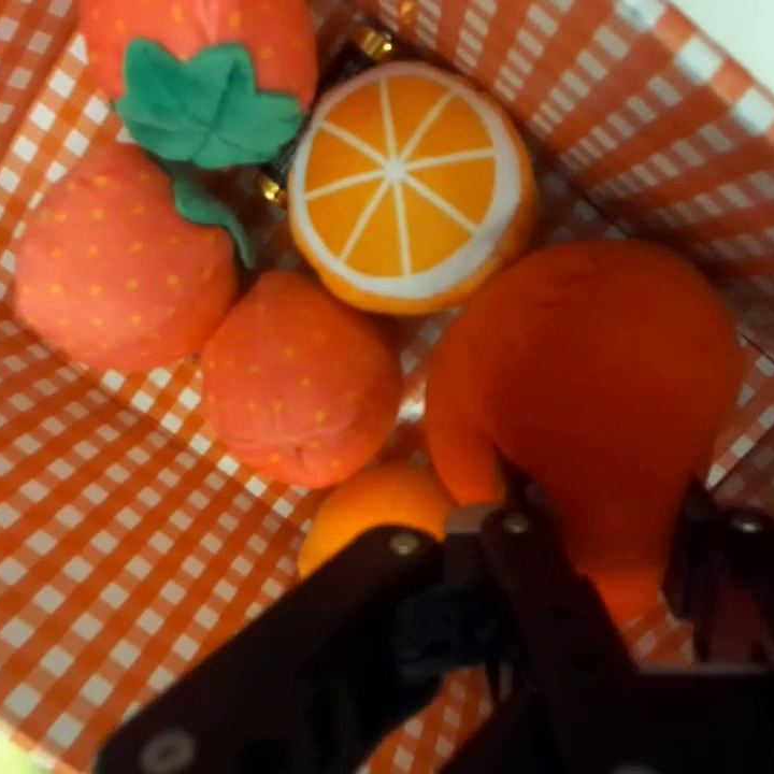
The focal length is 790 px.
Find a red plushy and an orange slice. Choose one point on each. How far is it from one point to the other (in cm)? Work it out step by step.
Red plushy: pixel (595, 355), depth ≈ 13.7 cm
Orange slice: pixel (401, 183), depth ≈ 16.6 cm
Gap in the image plane ≈ 5.1 cm
Depth gap = 16.6 − 13.7 = 2.9 cm
Distance = √(gap in the image plane² + depth gap²) = √(5.1² + 2.9²) = 5.9 cm
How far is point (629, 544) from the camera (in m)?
0.135
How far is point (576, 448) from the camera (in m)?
0.136
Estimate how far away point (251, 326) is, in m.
0.185
